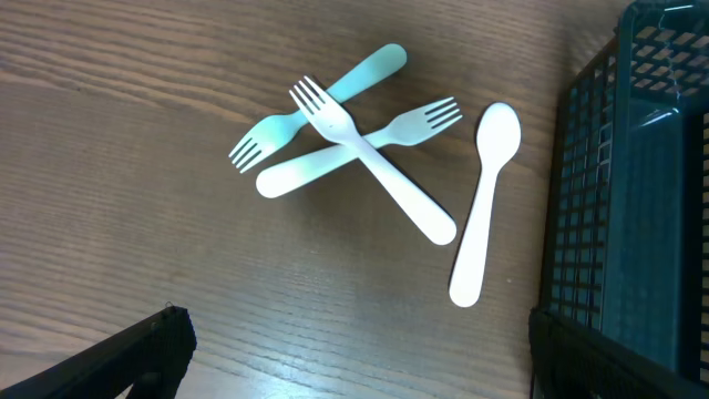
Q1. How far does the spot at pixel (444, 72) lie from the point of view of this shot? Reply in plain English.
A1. It's roughly 28.9 centimetres from the lens.

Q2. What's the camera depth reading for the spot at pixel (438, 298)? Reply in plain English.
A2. Maybe 26.1 centimetres.

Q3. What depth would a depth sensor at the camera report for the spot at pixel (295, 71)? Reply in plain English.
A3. 28.4 centimetres.

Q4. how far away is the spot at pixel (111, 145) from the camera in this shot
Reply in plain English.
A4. 27.0 centimetres or so.

